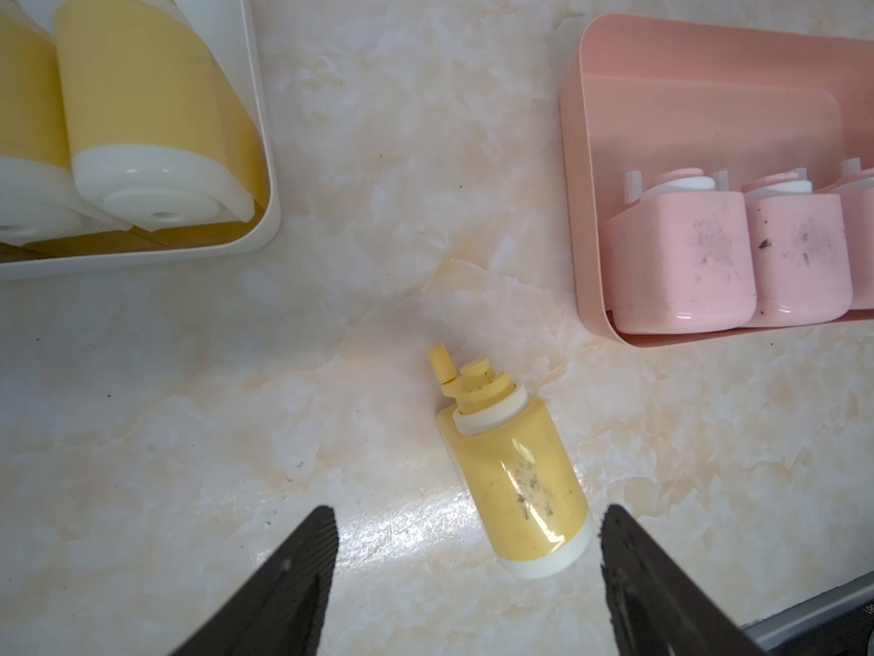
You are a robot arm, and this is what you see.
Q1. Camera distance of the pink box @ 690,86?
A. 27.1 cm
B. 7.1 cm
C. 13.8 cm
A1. A

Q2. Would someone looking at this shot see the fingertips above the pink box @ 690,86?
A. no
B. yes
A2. A

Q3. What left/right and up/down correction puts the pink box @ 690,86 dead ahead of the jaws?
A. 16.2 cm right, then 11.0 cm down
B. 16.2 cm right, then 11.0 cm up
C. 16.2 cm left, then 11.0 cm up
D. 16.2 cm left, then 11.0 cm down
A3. B

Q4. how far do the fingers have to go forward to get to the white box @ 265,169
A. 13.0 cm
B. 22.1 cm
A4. A

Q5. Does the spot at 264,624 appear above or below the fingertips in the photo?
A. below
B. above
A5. A

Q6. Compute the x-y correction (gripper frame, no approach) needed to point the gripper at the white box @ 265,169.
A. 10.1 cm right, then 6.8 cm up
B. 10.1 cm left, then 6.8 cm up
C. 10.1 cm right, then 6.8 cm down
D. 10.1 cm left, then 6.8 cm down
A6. B

